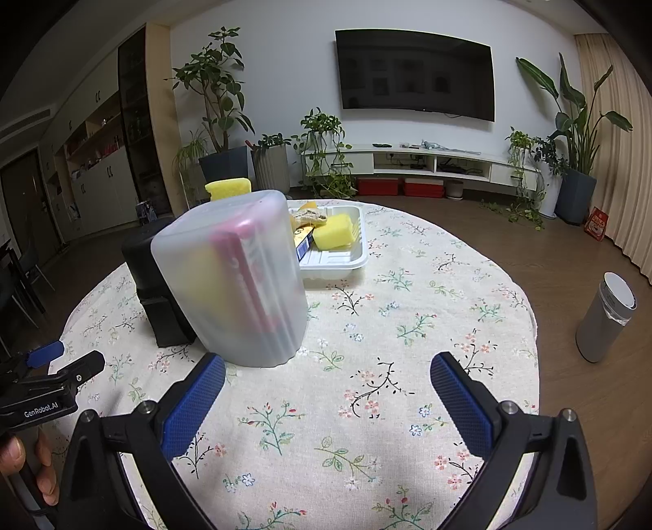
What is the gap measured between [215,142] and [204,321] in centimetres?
214.0

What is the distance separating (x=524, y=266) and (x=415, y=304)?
1.260m

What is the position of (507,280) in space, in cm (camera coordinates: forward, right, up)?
(25.8, 22.9, 0.4)

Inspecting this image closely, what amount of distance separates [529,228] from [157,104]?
11.187ft

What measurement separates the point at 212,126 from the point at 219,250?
2.192 metres

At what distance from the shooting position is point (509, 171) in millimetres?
1465

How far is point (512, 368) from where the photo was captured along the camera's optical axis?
0.543 feet

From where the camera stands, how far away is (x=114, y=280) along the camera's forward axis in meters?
0.351

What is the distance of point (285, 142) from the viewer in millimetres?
1741

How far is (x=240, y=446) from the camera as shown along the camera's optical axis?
143 millimetres

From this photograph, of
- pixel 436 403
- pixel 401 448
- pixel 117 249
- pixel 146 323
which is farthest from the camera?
pixel 117 249

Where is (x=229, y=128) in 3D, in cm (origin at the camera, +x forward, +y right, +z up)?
(172.1, -83.4, 131.9)

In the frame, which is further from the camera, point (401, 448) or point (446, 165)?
point (446, 165)

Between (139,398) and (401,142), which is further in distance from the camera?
(401,142)

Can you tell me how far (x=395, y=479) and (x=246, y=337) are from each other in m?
0.148

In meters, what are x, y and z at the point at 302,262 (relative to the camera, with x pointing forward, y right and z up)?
(0.328, -0.033, 0.027)

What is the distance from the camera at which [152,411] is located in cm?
5.9

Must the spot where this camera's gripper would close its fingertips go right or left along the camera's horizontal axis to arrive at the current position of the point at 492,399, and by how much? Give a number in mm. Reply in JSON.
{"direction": "right", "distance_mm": 56}

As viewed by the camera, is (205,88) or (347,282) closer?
(347,282)

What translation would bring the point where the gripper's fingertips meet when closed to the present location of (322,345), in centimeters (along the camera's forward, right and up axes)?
(8.8, -0.5, -1.8)

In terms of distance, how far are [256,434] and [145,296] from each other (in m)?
0.167

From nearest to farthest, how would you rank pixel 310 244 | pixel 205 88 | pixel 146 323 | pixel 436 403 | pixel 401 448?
pixel 401 448 < pixel 436 403 < pixel 146 323 < pixel 310 244 < pixel 205 88

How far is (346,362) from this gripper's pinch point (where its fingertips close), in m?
0.079

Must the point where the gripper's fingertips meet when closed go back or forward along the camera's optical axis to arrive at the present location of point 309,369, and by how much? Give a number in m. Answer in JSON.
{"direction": "forward", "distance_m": 0.068}

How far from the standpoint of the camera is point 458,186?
1.767 m

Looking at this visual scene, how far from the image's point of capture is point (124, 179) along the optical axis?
6.239 ft

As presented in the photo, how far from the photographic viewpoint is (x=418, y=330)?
0.219 meters
